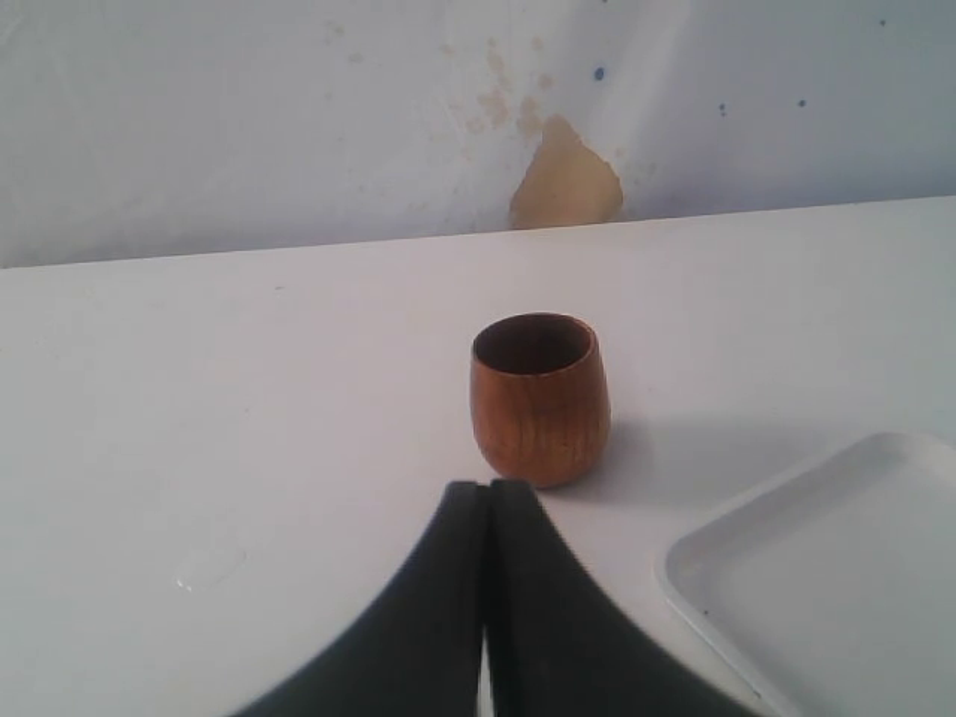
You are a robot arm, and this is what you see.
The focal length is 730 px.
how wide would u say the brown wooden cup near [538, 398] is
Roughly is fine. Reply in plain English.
The brown wooden cup near [538, 398] has a width of 7 centimetres.

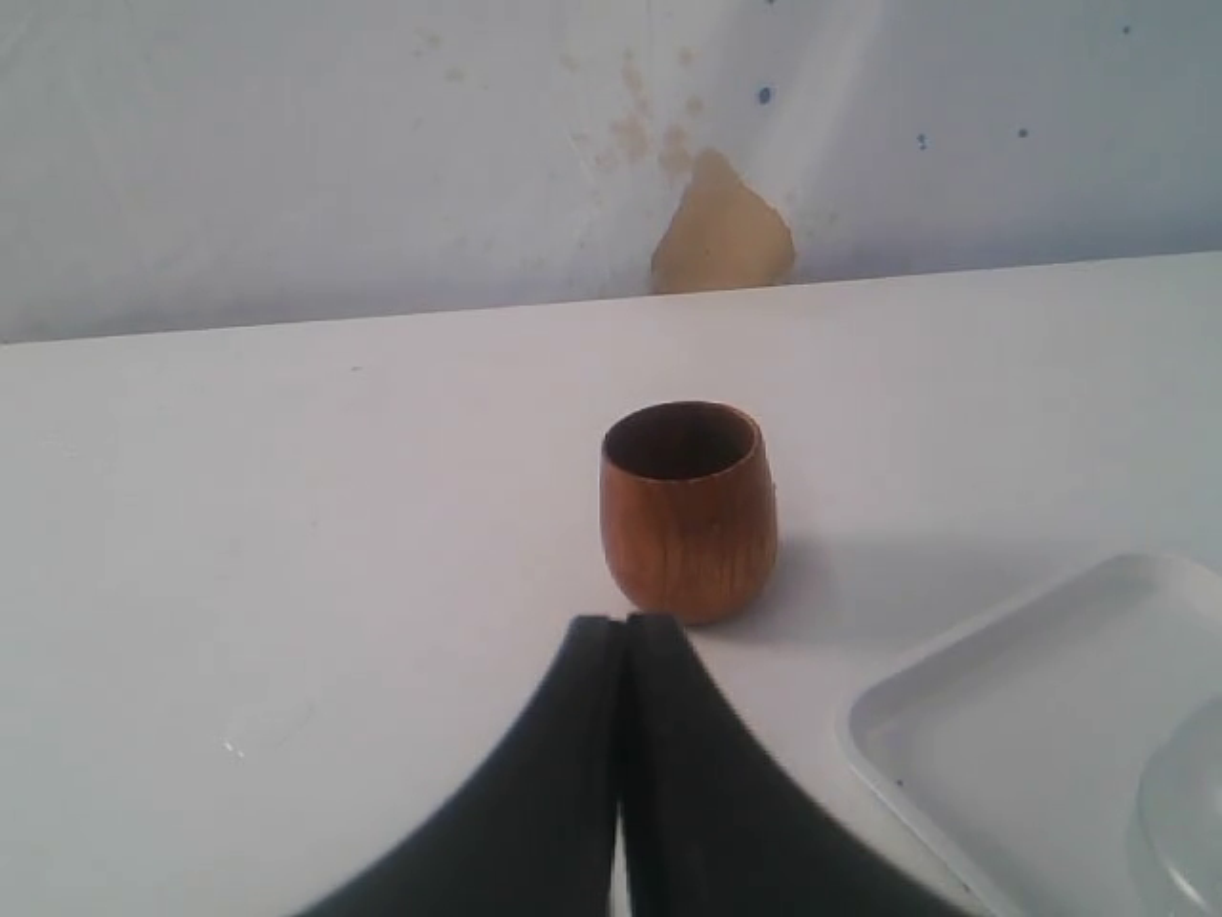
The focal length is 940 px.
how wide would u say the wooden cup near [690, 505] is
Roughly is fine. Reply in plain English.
The wooden cup near [690, 505] has a width of 7 centimetres.

